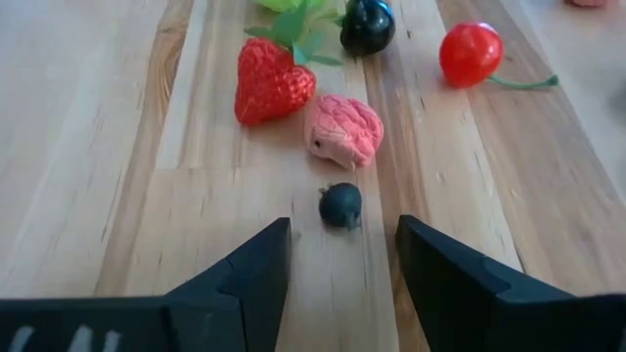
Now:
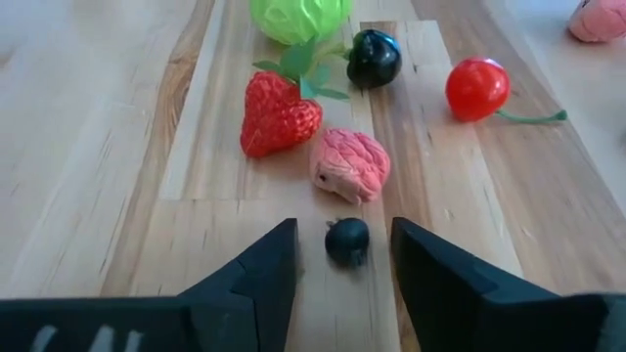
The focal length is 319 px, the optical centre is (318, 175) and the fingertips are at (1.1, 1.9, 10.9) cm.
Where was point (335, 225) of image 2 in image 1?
[328, 192]
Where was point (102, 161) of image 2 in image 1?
[95, 135]
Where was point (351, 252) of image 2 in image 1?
[345, 214]
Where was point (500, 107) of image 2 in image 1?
[492, 72]
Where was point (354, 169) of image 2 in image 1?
[348, 135]
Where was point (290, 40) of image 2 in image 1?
[281, 6]
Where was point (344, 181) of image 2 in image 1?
[339, 147]
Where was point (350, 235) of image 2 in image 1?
[344, 201]
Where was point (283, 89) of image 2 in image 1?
[275, 55]
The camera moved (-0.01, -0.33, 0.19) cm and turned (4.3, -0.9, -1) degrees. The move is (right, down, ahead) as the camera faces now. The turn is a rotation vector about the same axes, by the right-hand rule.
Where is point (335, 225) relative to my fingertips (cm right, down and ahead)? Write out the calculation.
In image 1: (328, 192)
Lens distortion: small, but the point shifts too little to triangulate reliably
Estimated depth ≈ 10.3 cm
Right of the camera = (x − centre x) × depth ÷ focal length = (335 − 318) × 10.3 ÷ 319 = 0.5 cm
Down from the camera = (y − centre y) × depth ÷ focal length = (225 − 175) × 10.3 ÷ 319 = 1.6 cm
Offset = (right, down, depth) − fingertips = (0.5, 1.6, 10.3) − (1.1, 1.9, 10.9) = (-0.6, -0.3, -0.6) cm
Would the fingertips close on that exact spot? yes
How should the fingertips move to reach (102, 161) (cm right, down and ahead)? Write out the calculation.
In image 1: (95, 135)
Lens distortion: small
With the camera's turn undone = (95, 135) rotated by (-4.3, 0.9, 1) degrees = (104, 156)
Disparity in y = 156 − 161 = -5 px, too small to triangulate
Estimated depth ≈ 13.2 cm
Right of the camera ≈ -9.1 cm
Down from the camera ≈ -0.6 cm
Offset = (right, down, depth) − fingertips = (-9.1, -0.6, 13.2) − (1.1, 1.9, 10.9) = (-10.2, -2.5, 2.3) cm
Would the fingertips close on that exact spot? no
